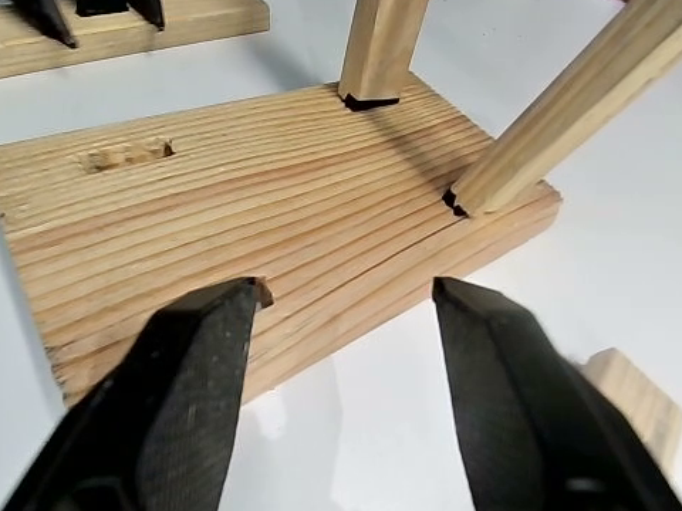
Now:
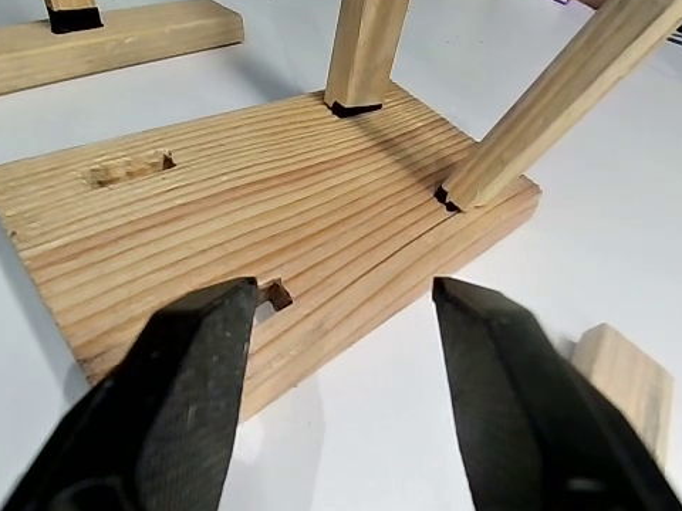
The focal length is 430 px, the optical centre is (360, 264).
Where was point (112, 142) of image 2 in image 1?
[115, 127]
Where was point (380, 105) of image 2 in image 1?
[396, 100]
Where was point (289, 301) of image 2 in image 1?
[270, 302]
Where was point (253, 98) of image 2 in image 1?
[268, 88]
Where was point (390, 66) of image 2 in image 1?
[408, 58]
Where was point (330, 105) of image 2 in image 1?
[343, 98]
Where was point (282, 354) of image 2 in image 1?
[255, 357]
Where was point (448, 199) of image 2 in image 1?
[456, 203]
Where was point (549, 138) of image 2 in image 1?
[567, 143]
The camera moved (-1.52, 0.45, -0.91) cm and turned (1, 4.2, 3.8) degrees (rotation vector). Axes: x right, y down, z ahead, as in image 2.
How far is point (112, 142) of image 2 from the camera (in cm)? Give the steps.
In image 1: (115, 127)
Lens distortion: small
Corrected for the turn = (115, 127) rotated by (-1, -4.2, -3.8) degrees = (64, 147)
Shift in x = 64 − 112 = -48 px
Pixels from centre = 64 − 360 = -296 px
Depth = (focal length × move right − pixels from centre × move ahead) / shift = (430 × (-1.52) − (-296) × (-0.91)) / (-48) = (-653.6 − 269.36) / (-48) = -922.96 / (-48) = 19.2 cm
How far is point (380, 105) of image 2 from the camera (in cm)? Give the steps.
In image 1: (396, 100)
Lens distortion: small
Corrected for the turn = (396, 100) rotated by (-1, -4.2, -3.8) degrees = (354, 108)
Shift in x = 354 − 380 = -26 px
Pixels from centre = 354 − 360 = -6 px
Depth = (focal length × move right − pixels from centre × move ahead) / shift = (430 × (-1.52) − (-6) × (-0.91)) / (-26) = (-653.6 − 5.46) / (-26) = -659.06 / (-26) = 25.3 cm
